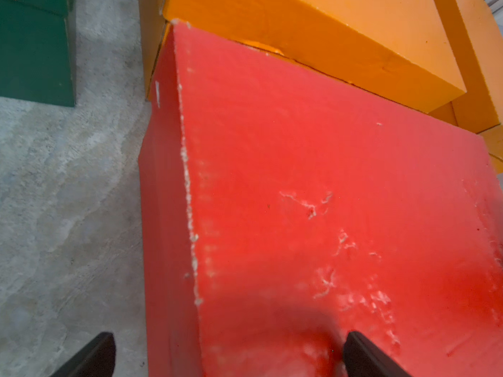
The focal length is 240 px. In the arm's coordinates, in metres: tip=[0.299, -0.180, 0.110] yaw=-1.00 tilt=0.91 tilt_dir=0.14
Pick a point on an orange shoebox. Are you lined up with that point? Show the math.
Orange shoebox: pixel (368, 35)
Spot straight below the gripper: (231, 341)
Offset right in the picture: about 0.103 m
Offset up in the picture: about 0.186 m
Picture right, in the arm's axes = (cos(yaw), sin(yaw)) = (cos(-1.00), sin(-1.00)) = (0.540, -0.841)
Picture up, in the arm's axes = (-sin(yaw), cos(yaw)) = (0.841, 0.540)
Move = offset right * picture right + offset up * picture up = 0.103 * (0.540, -0.841) + 0.186 * (0.841, 0.540) = (0.212, 0.014) m
New position = tip + move = (0.299, -0.180) + (0.212, 0.014) = (0.511, -0.166) m
Distance to move = sqrt(0.212^2 + 0.014^2) = 0.212 m
Lined up (within 0.02 m)? 0.212 >= 0.02, so no
